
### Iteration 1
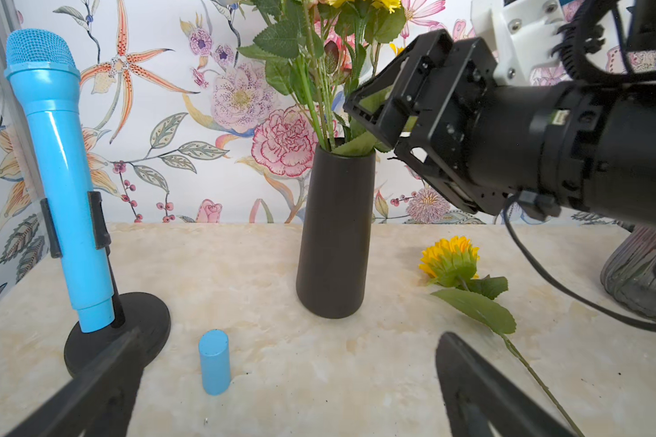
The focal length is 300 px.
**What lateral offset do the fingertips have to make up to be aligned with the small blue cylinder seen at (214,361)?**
For the small blue cylinder seen at (214,361): 0.07 m to the left.


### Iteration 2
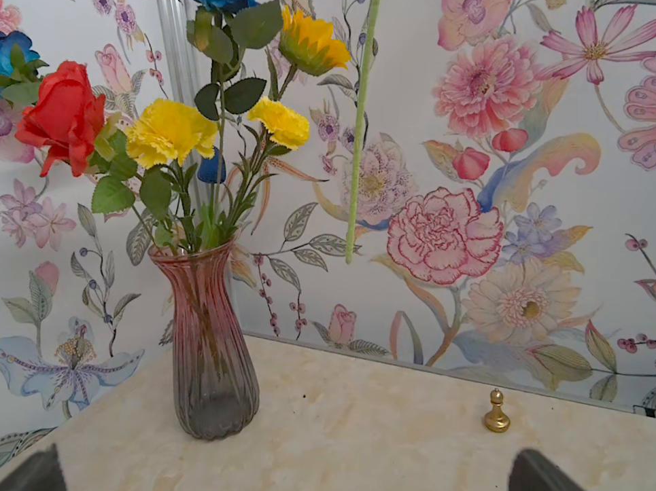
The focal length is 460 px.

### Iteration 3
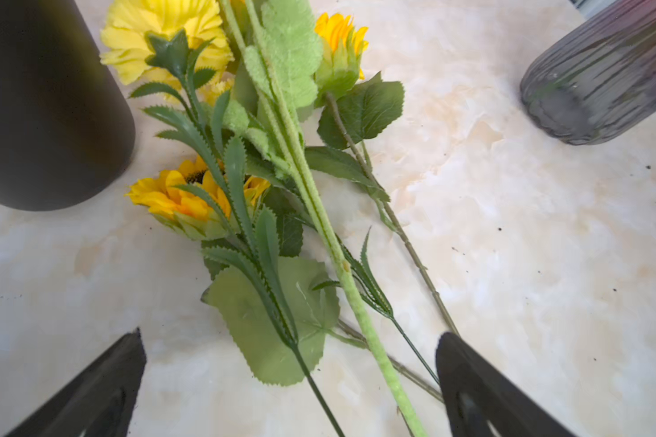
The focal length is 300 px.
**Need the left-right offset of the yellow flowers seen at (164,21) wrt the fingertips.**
Maybe 0.06 m to the left.

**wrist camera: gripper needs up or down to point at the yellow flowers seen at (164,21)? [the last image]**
Needs to go up.

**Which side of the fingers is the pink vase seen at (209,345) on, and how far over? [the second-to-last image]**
My estimate is 0.09 m to the left.

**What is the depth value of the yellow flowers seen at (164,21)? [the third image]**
0.15 m, roughly.

